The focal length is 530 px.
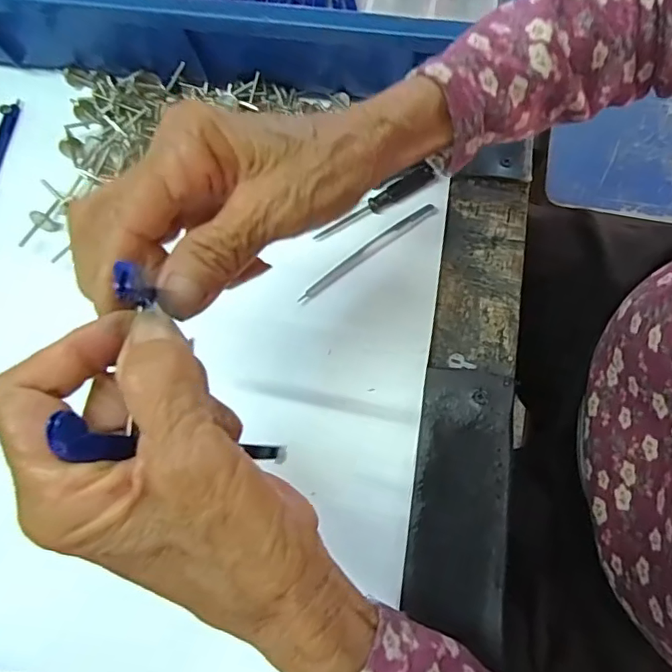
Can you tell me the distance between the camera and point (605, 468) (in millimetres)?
296

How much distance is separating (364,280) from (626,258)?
209 mm

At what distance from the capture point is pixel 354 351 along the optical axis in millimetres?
328

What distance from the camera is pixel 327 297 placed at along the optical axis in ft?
1.125

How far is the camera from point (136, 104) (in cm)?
39.8

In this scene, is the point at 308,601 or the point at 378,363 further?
the point at 378,363

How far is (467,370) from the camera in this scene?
12.11 inches

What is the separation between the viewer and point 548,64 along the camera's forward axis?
23.2cm

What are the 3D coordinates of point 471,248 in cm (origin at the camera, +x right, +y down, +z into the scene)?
(9.1, -5.8, 34.3)

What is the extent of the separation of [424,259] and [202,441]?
0.741 ft

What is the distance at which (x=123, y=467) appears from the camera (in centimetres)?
15.6

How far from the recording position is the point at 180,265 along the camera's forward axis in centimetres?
18.8

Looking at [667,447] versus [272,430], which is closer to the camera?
[667,447]

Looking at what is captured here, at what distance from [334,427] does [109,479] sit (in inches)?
6.71

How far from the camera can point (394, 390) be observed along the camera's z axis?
1.018ft

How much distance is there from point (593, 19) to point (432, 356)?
19.1cm

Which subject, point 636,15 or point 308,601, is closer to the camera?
point 308,601

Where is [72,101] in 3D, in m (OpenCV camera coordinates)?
(-0.192, -0.173, 0.416)

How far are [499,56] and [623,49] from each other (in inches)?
2.61

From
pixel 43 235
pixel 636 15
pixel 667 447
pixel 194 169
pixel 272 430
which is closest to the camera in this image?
pixel 194 169

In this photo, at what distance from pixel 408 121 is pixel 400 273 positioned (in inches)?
5.16

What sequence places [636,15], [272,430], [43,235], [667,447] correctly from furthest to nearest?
1. [43,235]
2. [272,430]
3. [667,447]
4. [636,15]

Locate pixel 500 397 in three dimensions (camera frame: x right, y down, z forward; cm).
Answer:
(9.5, 3.5, 29.6)
